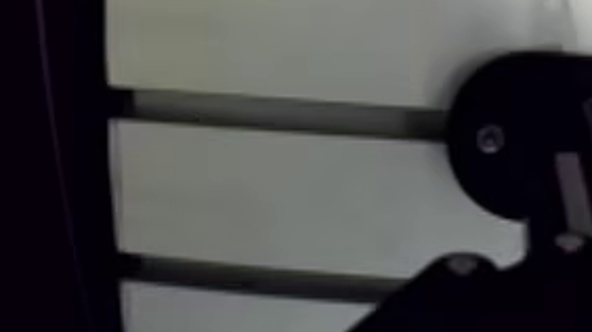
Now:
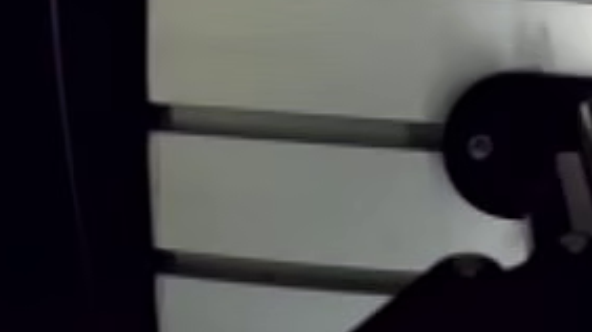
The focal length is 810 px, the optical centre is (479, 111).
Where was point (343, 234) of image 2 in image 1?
[331, 236]
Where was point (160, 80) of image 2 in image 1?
[120, 61]
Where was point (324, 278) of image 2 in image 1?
[310, 285]
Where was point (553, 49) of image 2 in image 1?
[575, 25]
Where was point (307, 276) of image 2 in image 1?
[291, 282]
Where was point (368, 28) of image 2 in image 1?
out of view
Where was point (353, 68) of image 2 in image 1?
[342, 45]
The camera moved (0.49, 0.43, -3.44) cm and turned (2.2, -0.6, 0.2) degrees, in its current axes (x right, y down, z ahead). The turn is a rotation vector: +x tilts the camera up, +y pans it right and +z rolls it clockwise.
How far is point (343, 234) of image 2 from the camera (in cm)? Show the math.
Same point in image 1: (331, 236)
Lens distortion: small
Without the rotation = (331, 236) rotated by (-2.2, 0.6, -0.2) degrees = (339, 268)
Shift in y = 268 - 234 = 34 px
Pixels from centre = 268 - 111 = 157 px
Depth = (focal length · move down - pixels from centre · move ahead) / shift = (810 · 0.43 - 157 · (-3.44)) / 34 = (348.3 - (-540.08)) / 34 = 888.38 / 34 = 26.1 cm
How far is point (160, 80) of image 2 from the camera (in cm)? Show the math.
Same point in image 1: (120, 61)
Lens distortion: too large to triangulate
Estimated depth ≈ 24.4 cm
